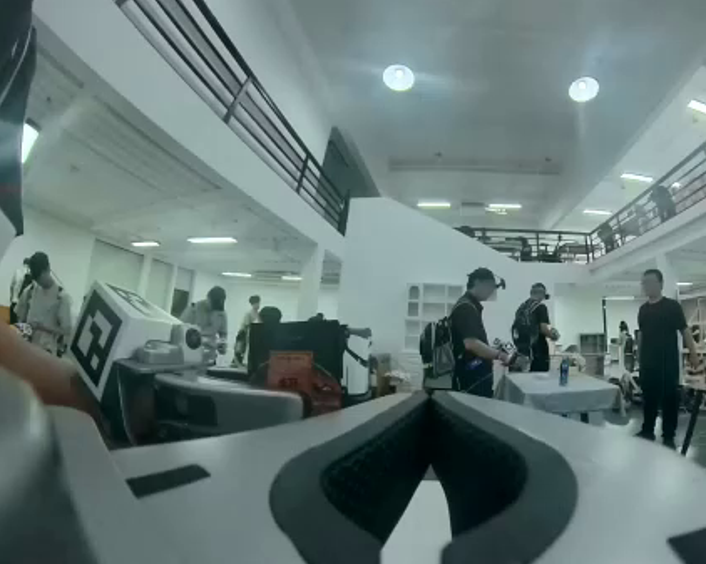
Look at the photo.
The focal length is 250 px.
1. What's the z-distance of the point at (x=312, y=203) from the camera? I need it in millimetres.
4580 mm
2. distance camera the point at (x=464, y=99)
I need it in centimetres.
406.7 cm
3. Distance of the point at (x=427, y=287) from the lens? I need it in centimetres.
440.1 cm
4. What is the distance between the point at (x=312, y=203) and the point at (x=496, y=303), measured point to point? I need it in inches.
149.3 in
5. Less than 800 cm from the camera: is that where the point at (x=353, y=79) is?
Yes
